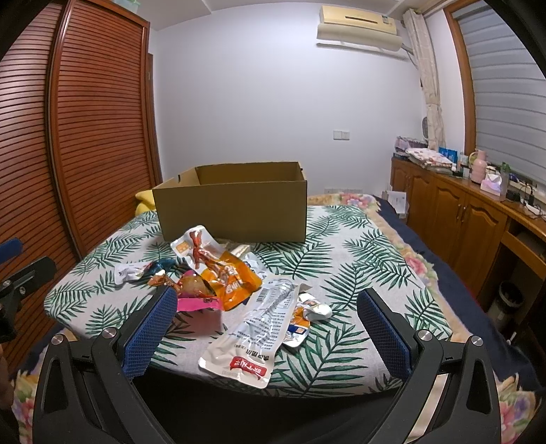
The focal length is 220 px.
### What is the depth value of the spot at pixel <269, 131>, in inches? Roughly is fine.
80

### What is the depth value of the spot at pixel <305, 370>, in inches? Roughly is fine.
7

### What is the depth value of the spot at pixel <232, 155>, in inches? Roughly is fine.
84

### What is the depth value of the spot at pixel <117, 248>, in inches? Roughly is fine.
16

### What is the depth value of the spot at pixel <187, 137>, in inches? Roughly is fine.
81

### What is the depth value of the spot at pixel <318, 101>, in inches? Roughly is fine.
74

